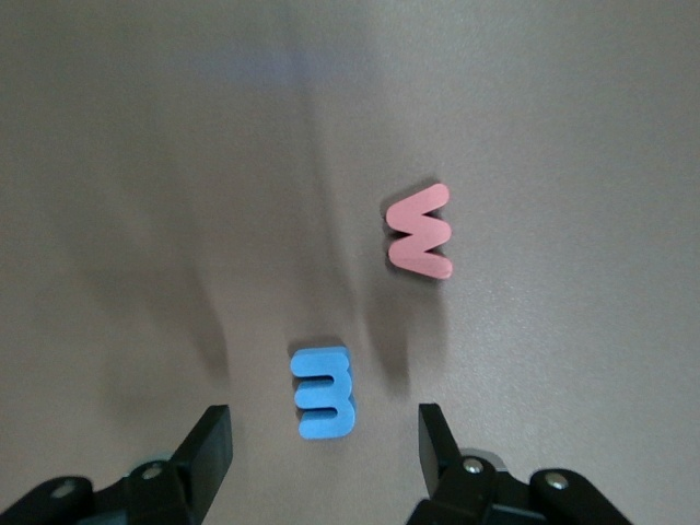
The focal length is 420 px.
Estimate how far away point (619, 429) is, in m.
0.178
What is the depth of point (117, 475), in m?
0.191
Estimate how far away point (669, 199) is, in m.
0.164
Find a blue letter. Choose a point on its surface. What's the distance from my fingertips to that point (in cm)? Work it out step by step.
Where the fingertips would meet: pixel (324, 418), depth ~ 16.4 cm
Blue letter: pixel (325, 392), depth ~ 17.4 cm
Forward = object depth - fingertip depth = 17.4 - 16.4 = 1.0 cm
Right of the fingertips ~ 0.0 cm
Down from the fingertips ~ -0.7 cm
Total distance = sqrt(forward**2 + right**2 + down**2) = sqrt(1.0**2 + 0.0**2 + (-0.7)**2) = 1.2 cm
